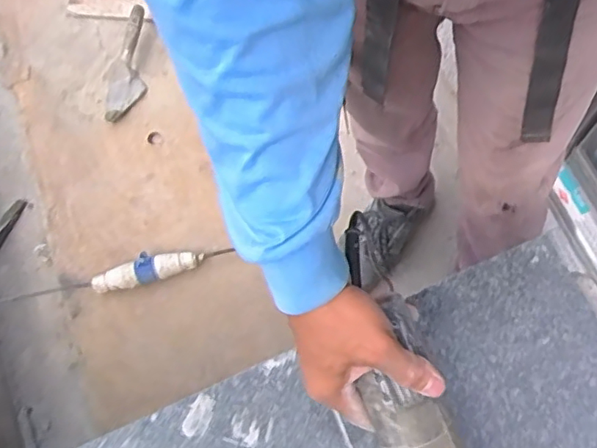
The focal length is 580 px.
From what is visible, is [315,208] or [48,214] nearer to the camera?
[315,208]

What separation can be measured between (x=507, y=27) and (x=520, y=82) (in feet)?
0.206

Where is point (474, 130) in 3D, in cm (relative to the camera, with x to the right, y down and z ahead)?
(20.5, -10.9, 65.1)

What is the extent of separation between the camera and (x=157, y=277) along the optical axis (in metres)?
1.189

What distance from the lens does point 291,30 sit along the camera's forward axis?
1.037 ft

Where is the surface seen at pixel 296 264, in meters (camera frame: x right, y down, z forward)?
(-0.001, 0.025, 0.370)

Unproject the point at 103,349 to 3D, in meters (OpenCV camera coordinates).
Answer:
(-0.380, 0.247, 1.176)

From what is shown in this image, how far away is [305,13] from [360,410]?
0.279 metres

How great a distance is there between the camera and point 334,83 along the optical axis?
35.0cm

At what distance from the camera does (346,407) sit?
16.64 inches

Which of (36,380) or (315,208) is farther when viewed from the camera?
(36,380)

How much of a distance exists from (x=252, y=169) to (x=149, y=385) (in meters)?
0.889

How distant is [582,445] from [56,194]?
116.2cm

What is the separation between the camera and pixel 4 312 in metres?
1.254

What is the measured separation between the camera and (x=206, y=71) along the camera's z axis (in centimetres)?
32.5

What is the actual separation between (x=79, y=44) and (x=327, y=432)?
122.4 cm

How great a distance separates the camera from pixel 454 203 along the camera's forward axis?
1.184m

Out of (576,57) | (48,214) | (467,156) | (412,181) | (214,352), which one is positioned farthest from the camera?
(48,214)

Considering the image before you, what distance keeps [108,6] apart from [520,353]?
1302 millimetres

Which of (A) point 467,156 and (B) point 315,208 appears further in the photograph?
(A) point 467,156

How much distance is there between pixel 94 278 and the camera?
1193 mm

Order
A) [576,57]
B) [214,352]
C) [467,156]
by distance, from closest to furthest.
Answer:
1. [576,57]
2. [467,156]
3. [214,352]

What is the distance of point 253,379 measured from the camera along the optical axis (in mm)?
525
